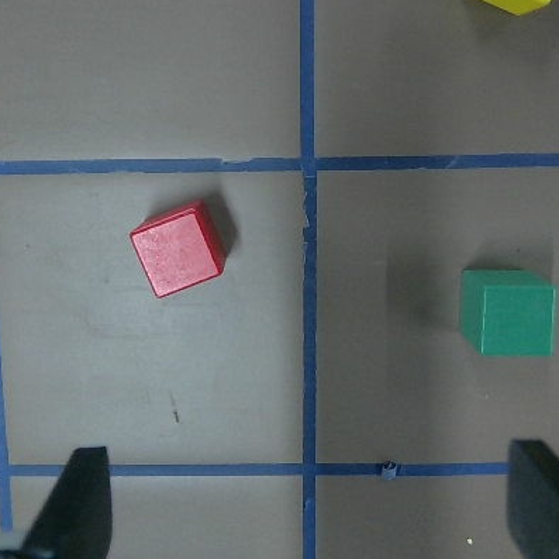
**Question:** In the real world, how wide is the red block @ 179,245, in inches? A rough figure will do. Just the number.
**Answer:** 2

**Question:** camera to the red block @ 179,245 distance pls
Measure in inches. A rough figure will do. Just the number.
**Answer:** 17

